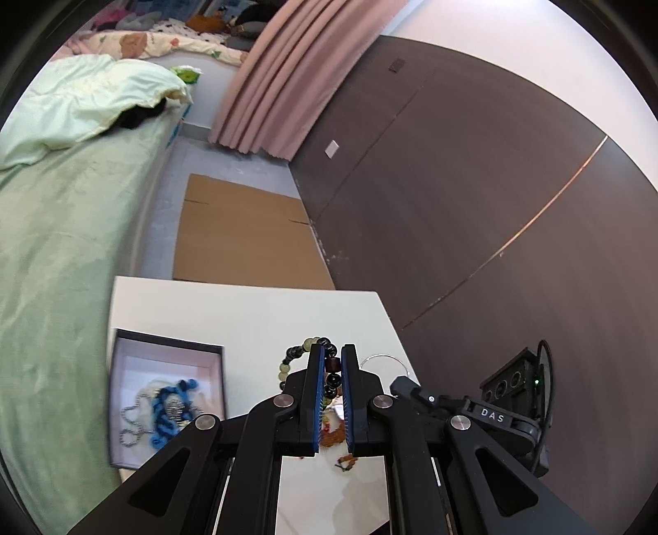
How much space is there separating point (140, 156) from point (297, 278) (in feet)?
2.560

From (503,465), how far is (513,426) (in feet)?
0.492

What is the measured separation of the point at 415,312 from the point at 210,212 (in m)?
0.935

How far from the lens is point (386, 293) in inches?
36.21

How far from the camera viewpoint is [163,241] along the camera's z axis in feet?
2.576

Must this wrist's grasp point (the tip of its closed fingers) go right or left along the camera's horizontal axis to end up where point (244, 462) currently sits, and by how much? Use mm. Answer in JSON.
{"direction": "left", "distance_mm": 22}

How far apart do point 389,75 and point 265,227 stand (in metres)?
1.028

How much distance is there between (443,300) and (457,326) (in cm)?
9.3

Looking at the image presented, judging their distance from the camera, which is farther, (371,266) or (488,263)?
(371,266)

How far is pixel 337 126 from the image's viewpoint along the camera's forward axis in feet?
4.107

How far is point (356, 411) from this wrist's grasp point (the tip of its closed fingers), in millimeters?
55

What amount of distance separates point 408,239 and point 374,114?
69.6 centimetres

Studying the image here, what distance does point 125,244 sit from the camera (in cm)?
29.6

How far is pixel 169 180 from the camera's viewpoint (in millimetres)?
966

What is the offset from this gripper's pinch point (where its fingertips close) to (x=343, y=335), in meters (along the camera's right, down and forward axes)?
(0.020, 0.040, 0.253)

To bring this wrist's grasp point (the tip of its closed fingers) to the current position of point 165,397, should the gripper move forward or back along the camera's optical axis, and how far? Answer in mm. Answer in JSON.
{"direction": "forward", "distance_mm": 51}

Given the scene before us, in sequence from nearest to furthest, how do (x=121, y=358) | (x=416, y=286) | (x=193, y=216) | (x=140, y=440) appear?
(x=140, y=440), (x=121, y=358), (x=416, y=286), (x=193, y=216)

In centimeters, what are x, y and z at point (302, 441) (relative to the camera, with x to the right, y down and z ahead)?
(-0.9, 4.6, 6.4)

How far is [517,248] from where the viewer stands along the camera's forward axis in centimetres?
55.1

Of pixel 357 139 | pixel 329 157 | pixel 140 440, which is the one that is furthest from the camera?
pixel 329 157

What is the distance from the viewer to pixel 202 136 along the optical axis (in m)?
1.271

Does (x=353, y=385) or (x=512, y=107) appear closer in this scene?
(x=353, y=385)

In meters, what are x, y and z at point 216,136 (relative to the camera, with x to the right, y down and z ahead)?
(-0.696, -0.916, 1.233)

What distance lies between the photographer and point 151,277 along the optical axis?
0.681 meters

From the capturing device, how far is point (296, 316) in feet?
1.167

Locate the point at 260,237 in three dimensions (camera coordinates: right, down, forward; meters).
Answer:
(-0.316, -0.219, 1.086)

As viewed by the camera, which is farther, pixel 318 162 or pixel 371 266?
pixel 318 162
